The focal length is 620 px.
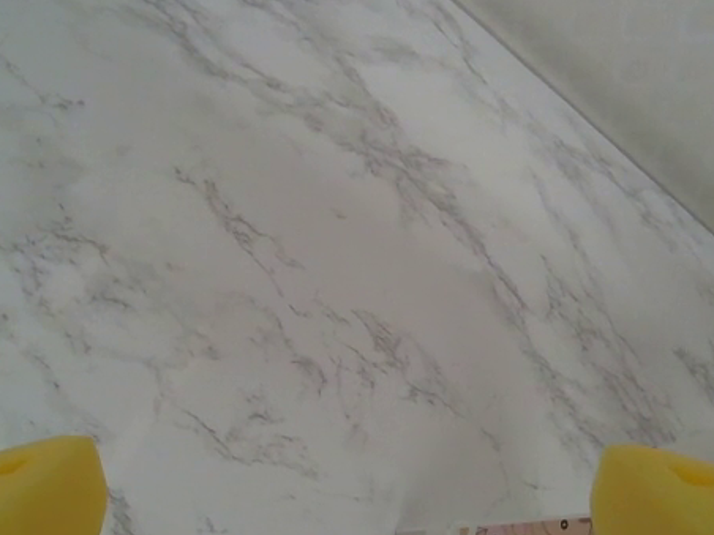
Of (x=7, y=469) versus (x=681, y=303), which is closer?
(x=7, y=469)

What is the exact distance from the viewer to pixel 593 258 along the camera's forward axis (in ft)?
1.723

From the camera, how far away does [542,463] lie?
41.7 cm

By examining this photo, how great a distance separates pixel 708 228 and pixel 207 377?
1.786 ft

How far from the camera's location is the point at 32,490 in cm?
7.4

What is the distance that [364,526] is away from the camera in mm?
340

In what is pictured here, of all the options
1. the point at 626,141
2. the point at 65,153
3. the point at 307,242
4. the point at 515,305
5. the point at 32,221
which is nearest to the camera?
the point at 32,221

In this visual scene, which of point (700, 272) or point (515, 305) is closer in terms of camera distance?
point (515, 305)

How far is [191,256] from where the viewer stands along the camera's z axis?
35.4 cm

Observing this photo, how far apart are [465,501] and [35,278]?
27.8 cm

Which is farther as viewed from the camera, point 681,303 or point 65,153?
point 681,303

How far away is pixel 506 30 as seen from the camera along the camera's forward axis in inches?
23.34

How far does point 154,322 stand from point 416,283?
0.586ft

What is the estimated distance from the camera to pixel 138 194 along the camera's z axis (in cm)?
35.2

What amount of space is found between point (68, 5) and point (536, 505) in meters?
0.436

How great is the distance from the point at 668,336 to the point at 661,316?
0.062 feet

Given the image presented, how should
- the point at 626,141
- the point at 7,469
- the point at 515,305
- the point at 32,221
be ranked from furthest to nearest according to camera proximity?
1. the point at 626,141
2. the point at 515,305
3. the point at 32,221
4. the point at 7,469

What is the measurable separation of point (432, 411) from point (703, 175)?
0.423 m

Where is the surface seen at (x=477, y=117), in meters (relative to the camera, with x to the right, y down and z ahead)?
(0.102, -0.126, 0.523)

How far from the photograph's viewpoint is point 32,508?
73 millimetres

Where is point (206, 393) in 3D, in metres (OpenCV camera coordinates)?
(-0.081, 0.068, 0.327)

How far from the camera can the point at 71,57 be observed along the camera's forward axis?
36.5 centimetres

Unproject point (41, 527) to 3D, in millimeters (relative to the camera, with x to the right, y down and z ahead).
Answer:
(-40, 33, 76)
